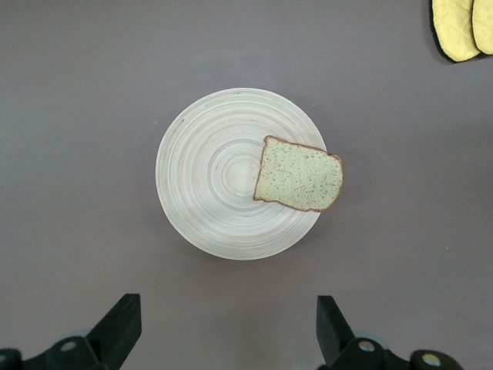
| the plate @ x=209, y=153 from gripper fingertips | 39.2 centimeters |
